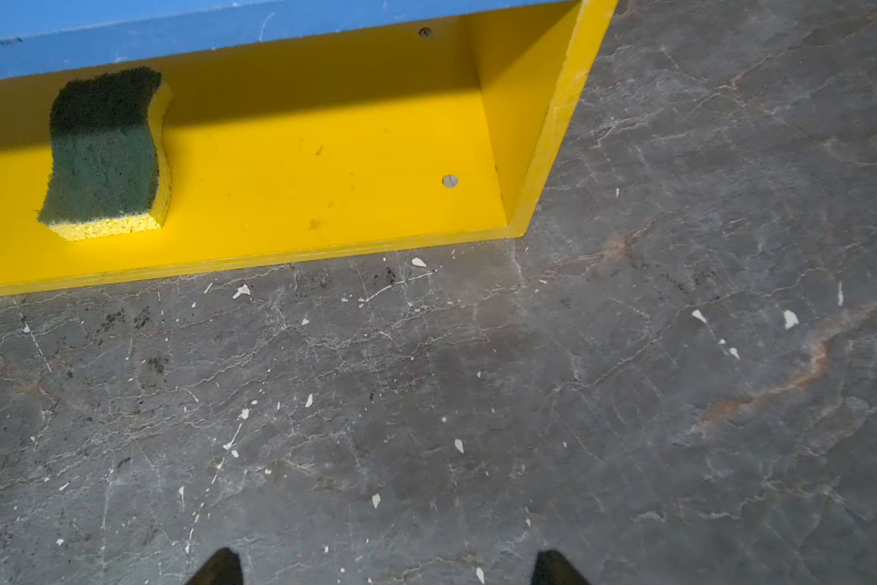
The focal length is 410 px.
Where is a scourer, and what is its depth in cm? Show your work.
Location: (108, 195)
Endpoints: (52, 153), (164, 154)
Size in the image = sqrt((164 - 52)**2 + (154 - 153)**2) = 112 px
Actual size ~ 7.2 cm
Distance from the camera = focal length * actual size / size in the image = 410 * 7.2 / 112 = 26.4 cm
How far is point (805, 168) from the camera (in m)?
0.261
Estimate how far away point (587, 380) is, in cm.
22.6
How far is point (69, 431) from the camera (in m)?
0.238
